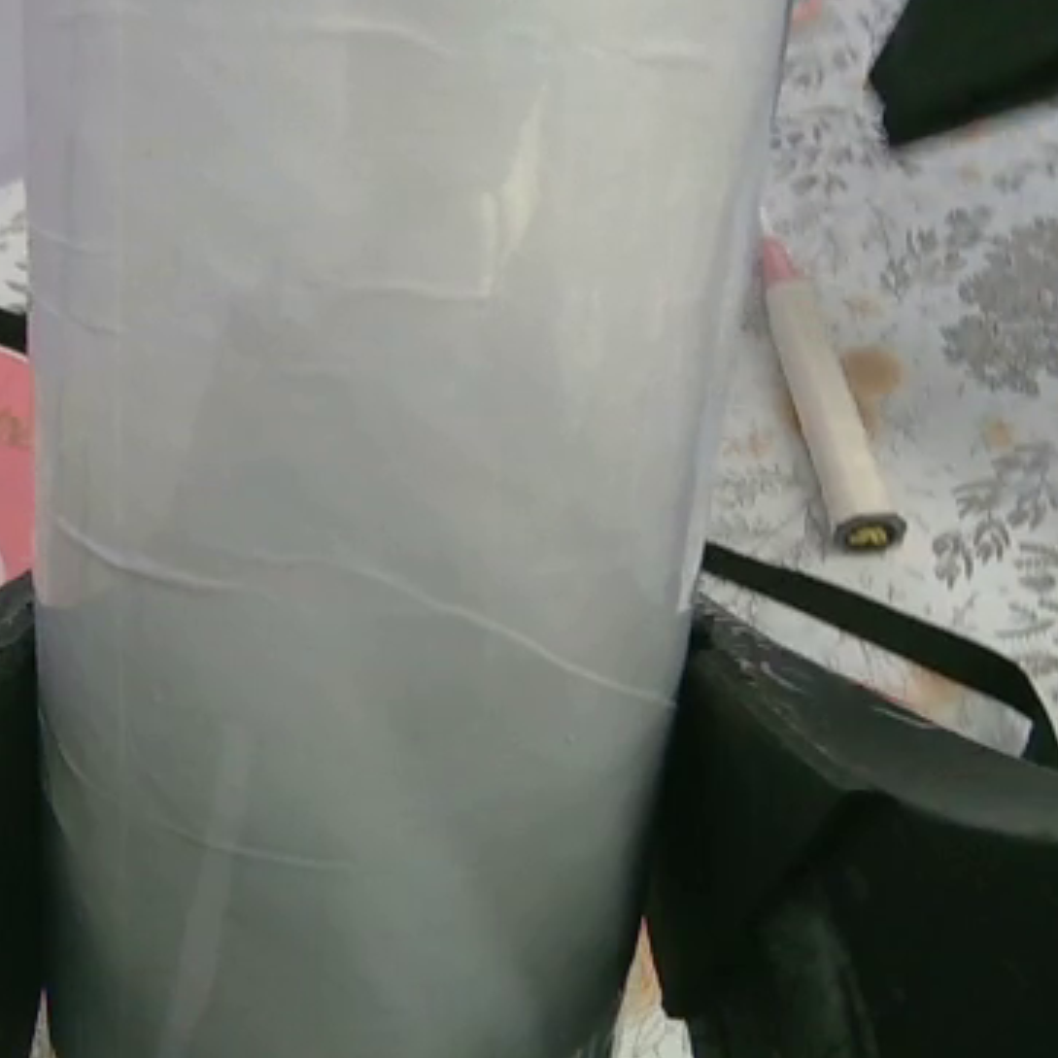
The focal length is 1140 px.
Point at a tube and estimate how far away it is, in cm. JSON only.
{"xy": [409, 1], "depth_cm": 7.1}
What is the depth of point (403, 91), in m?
0.073
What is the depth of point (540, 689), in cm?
8.8
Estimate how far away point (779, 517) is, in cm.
52.3
